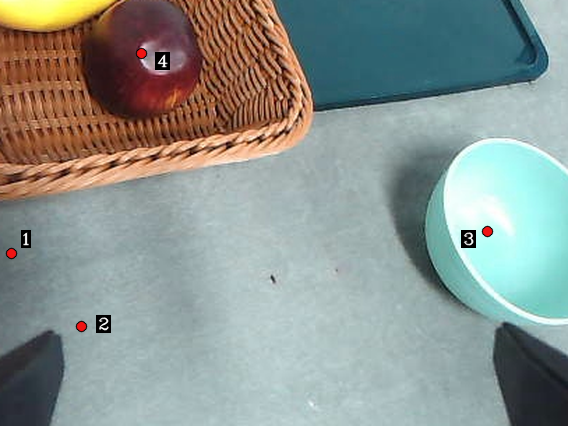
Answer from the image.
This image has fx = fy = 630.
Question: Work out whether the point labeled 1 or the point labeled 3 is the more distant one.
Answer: The more distant is the point labeled 3.

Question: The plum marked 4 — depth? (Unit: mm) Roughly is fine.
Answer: Estimated at 320mm.

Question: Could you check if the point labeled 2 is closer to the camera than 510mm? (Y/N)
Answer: Y

